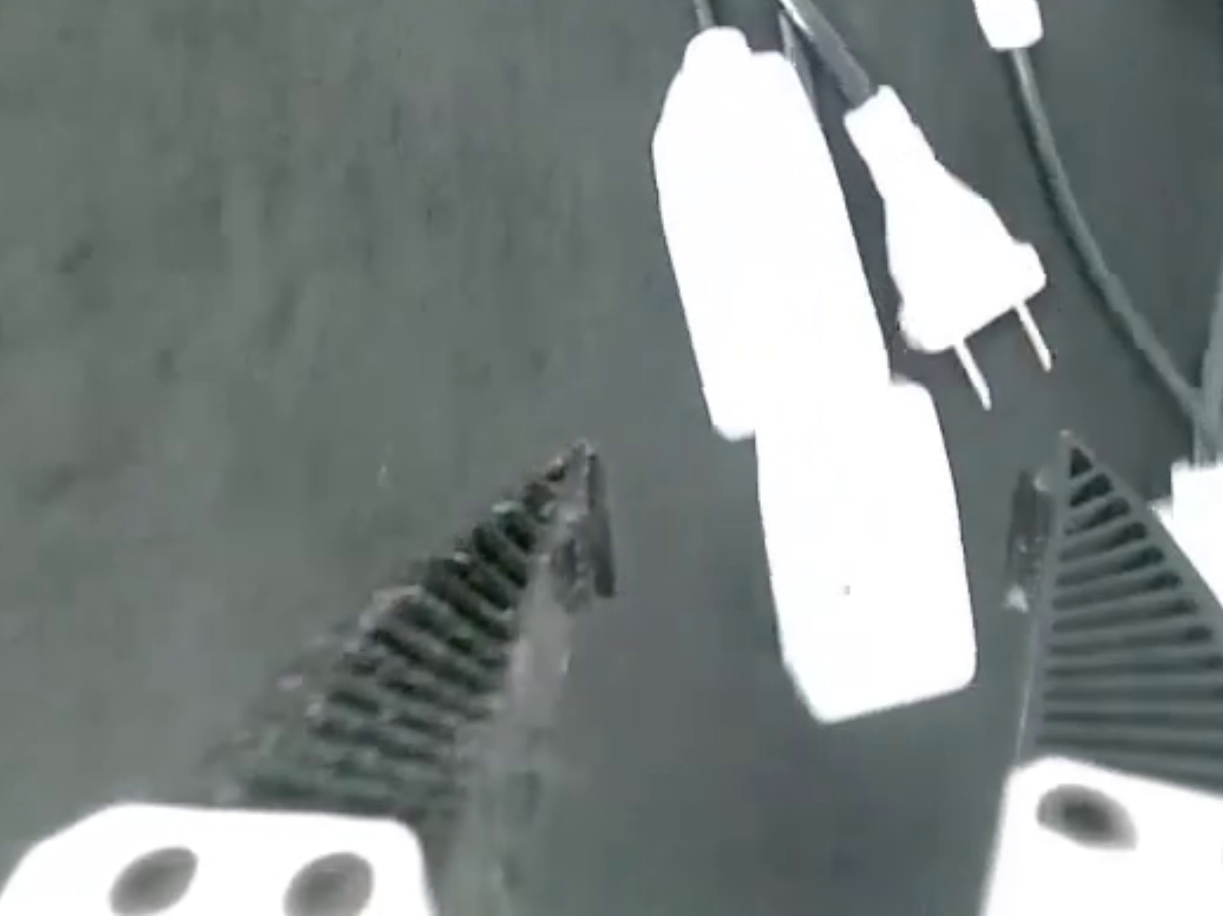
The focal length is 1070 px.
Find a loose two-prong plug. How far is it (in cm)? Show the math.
Location: (955, 256)
Opposite edges: (895, 287), (987, 203)
Span in pixels = √((987 - 895)² + (287 - 203)²) = 125 px
Real span ≈ 2.1 cm
Depth = focal length × real span / span in pixels = 1070 × 2.1 / 125 = 18.0 cm
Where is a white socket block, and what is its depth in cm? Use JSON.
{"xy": [872, 574], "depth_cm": 19.2}
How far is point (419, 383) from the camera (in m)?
0.177
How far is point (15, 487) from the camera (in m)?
0.167
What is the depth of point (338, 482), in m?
0.177
